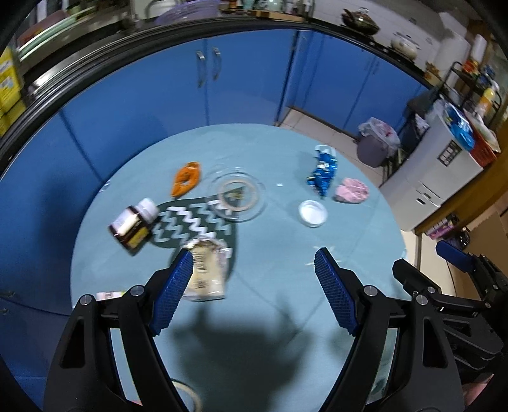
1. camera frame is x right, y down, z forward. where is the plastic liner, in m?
(0.975, -0.482, 1.089)
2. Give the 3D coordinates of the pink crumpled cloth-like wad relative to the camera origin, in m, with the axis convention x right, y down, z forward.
(0.163, -0.022, 0.293)
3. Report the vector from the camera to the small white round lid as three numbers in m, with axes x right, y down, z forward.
(0.089, 0.014, 0.277)
